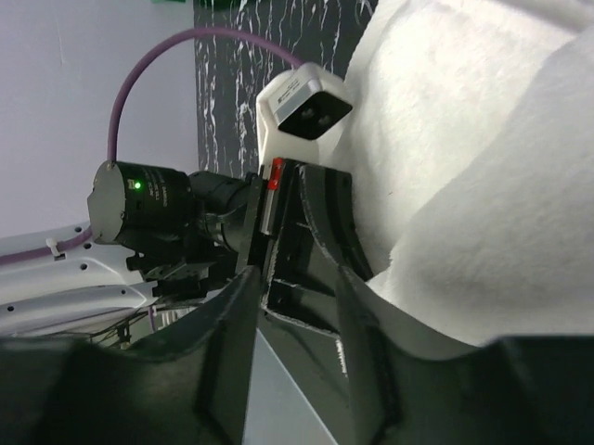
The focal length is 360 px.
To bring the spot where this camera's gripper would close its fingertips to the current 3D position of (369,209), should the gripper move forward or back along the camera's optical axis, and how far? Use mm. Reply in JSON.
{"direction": "forward", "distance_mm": 100}

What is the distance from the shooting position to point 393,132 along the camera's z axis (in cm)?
21.7

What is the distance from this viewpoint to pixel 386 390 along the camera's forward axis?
64mm

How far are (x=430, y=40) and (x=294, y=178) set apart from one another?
0.350 feet

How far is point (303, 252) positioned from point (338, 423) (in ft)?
0.815

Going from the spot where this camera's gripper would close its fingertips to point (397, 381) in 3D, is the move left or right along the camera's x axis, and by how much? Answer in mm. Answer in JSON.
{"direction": "right", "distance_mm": 17}

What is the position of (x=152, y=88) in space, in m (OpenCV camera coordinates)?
(-0.282, -0.263, 0.687)

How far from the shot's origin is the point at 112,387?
4.0 centimetres

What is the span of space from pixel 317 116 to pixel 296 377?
34.7cm

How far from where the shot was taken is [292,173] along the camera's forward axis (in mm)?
230

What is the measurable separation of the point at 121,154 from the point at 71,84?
0.467 feet

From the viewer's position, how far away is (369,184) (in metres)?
0.246

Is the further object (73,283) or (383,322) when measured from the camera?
(73,283)

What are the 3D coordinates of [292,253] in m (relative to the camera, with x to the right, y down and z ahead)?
(-0.005, 0.017, 0.235)

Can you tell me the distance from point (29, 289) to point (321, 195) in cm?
31.1

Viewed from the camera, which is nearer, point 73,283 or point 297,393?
point 73,283

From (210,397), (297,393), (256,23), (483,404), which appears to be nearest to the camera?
(483,404)

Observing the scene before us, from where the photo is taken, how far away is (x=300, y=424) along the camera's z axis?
1.547 ft

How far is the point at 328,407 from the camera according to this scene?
1.309ft

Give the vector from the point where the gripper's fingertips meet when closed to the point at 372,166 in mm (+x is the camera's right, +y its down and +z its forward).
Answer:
(49, -59, 90)

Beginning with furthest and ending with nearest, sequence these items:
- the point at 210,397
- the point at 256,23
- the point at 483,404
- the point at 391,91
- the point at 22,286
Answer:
the point at 256,23, the point at 22,286, the point at 391,91, the point at 210,397, the point at 483,404

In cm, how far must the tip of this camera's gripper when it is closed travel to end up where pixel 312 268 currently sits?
8.2

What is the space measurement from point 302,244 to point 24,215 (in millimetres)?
672

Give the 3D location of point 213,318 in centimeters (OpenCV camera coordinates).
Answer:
(-2.2, 2.3, 9.1)

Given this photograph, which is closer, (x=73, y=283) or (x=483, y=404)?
(x=483, y=404)

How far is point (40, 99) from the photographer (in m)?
0.615

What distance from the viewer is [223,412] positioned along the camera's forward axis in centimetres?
8.1
